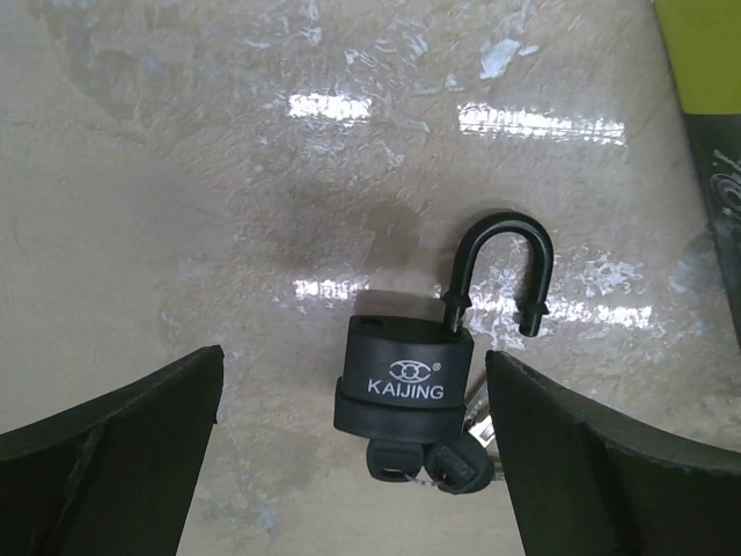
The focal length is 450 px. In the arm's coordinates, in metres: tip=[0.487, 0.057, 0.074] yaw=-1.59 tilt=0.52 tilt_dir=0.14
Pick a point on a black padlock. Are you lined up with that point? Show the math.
Black padlock: pixel (400, 393)
Going straight down, the gripper lands at: (368, 296)
Error right in the image ~ 0.016 m
Error up in the image ~ -0.032 m
Image right, in the arm's axes = (cos(yaw), sin(yaw)) = (cos(-1.59), sin(-1.59)) = (-0.019, -1.000)
Image up, in the arm's axes = (-sin(yaw), cos(yaw)) = (1.000, -0.019)
Move = error right * image right + error up * image up = 0.016 * (-0.019, -1.000) + (-0.032) * (1.000, -0.019) = (-0.032, -0.015) m
New position = tip + move = (0.487, 0.057) + (-0.032, -0.015) = (0.455, 0.042) m
Distance to move = sqrt((-0.032)**2 + (-0.015)**2) = 0.035 m
Lined up (within 0.02 m)? 0.035 >= 0.02, so no
